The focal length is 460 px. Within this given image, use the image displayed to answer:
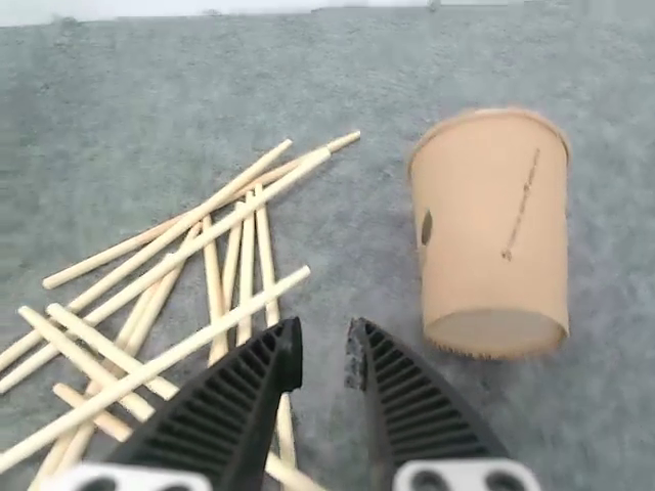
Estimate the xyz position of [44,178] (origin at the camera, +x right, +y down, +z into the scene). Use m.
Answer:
(-0.167, -0.039, 0.265)

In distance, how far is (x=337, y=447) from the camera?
0.178 metres

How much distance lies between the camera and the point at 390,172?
0.860ft

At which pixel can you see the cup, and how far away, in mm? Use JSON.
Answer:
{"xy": [496, 230], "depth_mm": 167}

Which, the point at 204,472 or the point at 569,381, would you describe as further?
the point at 569,381

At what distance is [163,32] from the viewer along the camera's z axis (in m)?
0.355

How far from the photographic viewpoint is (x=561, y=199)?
18.2cm

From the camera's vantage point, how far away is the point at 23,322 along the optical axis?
0.701 ft

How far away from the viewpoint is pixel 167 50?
34.0 cm

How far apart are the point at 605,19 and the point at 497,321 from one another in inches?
11.87

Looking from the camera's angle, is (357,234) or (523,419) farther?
(357,234)

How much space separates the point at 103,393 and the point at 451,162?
167 mm

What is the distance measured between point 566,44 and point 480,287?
0.838 ft

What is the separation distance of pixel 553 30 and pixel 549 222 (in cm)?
23.8

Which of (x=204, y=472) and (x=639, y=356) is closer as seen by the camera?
(x=204, y=472)

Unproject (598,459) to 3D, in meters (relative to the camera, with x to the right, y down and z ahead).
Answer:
(0.099, 0.081, 0.174)

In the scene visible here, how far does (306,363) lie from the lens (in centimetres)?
19.8

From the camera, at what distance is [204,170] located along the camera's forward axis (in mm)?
268
